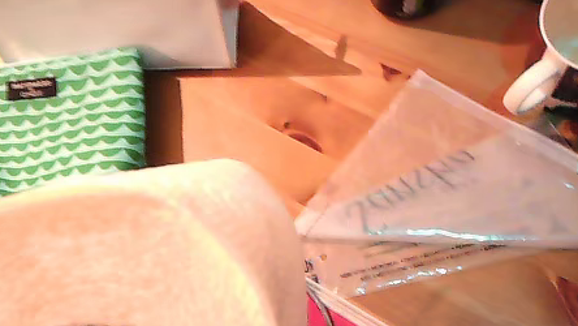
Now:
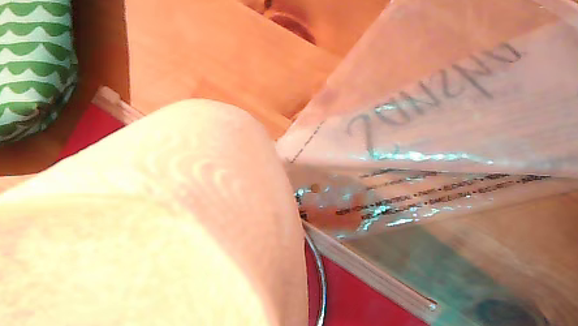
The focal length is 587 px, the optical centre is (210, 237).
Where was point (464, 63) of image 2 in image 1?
[432, 164]
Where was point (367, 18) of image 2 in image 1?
[359, 134]
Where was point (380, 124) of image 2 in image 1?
[372, 208]
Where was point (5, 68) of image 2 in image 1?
[96, 165]
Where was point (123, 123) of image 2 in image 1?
hidden
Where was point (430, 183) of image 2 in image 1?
[412, 251]
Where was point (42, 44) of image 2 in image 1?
[123, 149]
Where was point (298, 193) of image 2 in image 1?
[310, 261]
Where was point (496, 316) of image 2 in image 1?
out of view
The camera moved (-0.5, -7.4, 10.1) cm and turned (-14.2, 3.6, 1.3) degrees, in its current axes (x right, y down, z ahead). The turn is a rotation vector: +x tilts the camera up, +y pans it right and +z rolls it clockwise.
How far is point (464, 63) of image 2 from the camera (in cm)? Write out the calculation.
Same point in image 1: (432, 164)
Lens distortion: small
With the camera's turn undone = (432, 164) rotated by (14.2, -3.6, -1.3) degrees = (400, 7)
Shift in x = 400 - 464 = -64 px
Pixels from centre = 400 - 210 = 190 px
Depth = (focal length · move right - pixels from centre · move ahead) / shift = (587 · (-0.5) - 190 · 10.1) / (-64) = (-293.5 - 1919) / (-64) = -2212.5 / (-64) = 34.6 cm
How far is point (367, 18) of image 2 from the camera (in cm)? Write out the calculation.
Same point in image 1: (359, 134)
Lens distortion: small
With the camera's turn undone = (359, 134) rotated by (14.2, -3.6, -1.3) degrees = (326, -27)
Shift in y = -27 - 18 = -45 px
Pixels from centre = -27 - 237 = -264 px
Depth = (focal length · move down - pixels from centre · move ahead) / shift = (587 · (-7.4) - (-264) · 10.1) / (-45) = (-4343.8 - (-2666.4)) / (-45) = -1677.4 / (-45) = 37.3 cm
